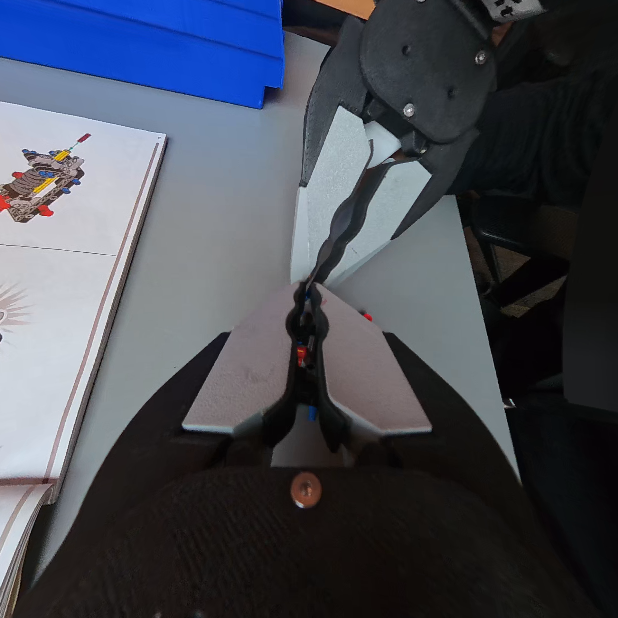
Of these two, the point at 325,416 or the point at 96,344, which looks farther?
the point at 96,344

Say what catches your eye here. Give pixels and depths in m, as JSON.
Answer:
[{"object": "blue bin", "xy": [150, 43], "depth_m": 0.226}]

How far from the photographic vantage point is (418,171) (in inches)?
5.64

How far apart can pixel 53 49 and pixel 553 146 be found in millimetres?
476

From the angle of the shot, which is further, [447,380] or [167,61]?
[167,61]

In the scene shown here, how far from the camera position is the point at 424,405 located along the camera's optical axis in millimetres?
70

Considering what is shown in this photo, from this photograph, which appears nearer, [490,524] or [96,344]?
[490,524]

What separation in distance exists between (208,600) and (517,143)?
0.383m

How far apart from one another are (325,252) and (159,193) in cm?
14.4

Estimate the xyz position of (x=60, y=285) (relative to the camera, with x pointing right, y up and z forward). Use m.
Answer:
(-0.155, 0.015, 0.162)

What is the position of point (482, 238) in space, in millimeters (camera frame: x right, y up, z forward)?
(222, 90, 330)

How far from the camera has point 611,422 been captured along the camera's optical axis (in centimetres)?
17.0

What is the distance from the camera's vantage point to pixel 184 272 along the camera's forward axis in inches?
7.46

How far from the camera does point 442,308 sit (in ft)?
0.751

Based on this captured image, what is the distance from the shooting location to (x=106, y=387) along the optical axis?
15.0 centimetres

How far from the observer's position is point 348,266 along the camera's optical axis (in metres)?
0.155

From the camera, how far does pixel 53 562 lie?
0.045m

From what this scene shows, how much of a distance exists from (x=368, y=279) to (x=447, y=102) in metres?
0.123
